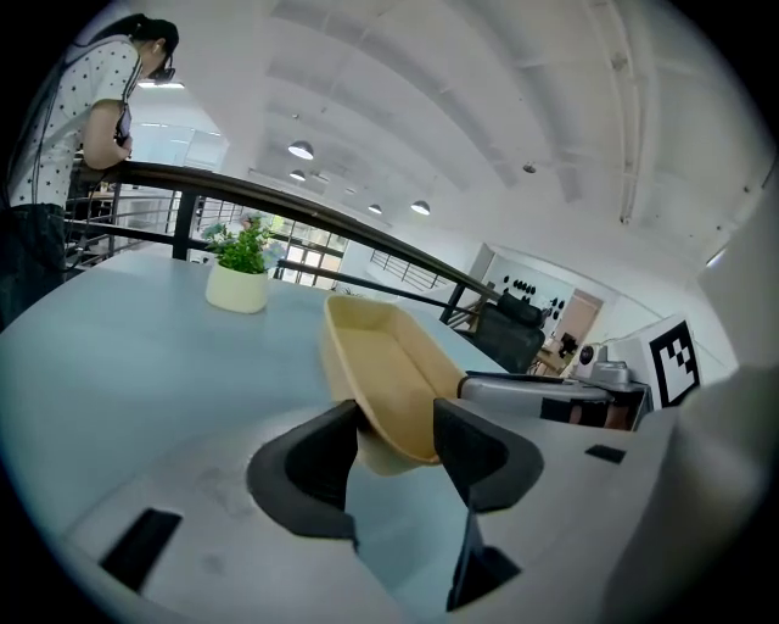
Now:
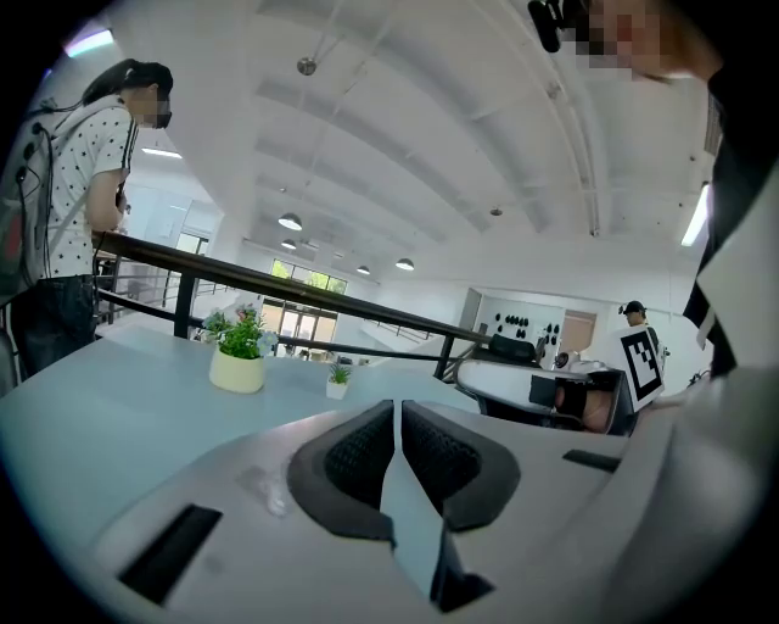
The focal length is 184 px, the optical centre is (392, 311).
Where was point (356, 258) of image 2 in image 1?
[368, 196]
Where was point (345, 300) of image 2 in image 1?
[356, 226]
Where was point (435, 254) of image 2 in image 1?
[454, 202]
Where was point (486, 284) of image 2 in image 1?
[502, 243]
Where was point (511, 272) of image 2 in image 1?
[531, 236]
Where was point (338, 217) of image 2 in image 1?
[354, 149]
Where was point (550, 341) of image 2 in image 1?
[552, 315]
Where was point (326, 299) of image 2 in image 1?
[338, 222]
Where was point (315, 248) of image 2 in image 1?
[326, 180]
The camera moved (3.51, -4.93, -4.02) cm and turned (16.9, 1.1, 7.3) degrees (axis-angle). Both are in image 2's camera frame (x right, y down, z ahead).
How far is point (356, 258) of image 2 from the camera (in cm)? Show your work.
Same point in image 1: (368, 196)
Lens distortion: too large to triangulate
Estimated depth ≈ 714.6 cm
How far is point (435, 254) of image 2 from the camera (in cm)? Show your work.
Same point in image 1: (454, 202)
Lens distortion: too large to triangulate
Estimated depth ≈ 572.0 cm
